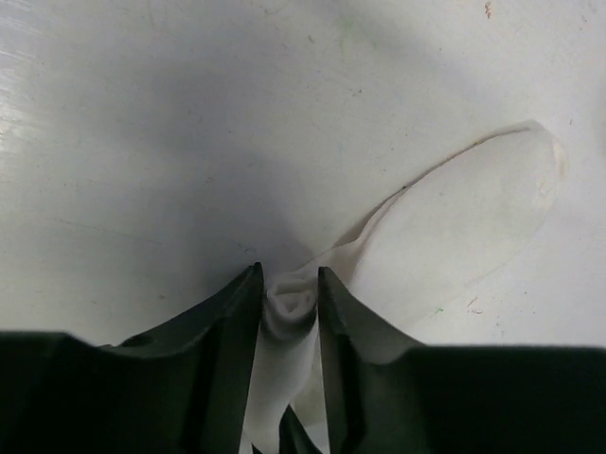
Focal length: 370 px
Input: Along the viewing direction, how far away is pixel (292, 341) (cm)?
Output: Looks like 15.5 cm.
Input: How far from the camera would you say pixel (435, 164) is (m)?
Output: Somewhere near 0.168 m.
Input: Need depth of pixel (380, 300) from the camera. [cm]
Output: Its depth is about 19.5 cm.
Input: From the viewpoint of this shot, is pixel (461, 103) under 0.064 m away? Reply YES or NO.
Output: NO
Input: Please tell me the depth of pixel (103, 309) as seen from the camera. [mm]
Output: Somewhere near 129 mm.
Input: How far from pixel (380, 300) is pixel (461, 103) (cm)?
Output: About 10.2 cm apart.
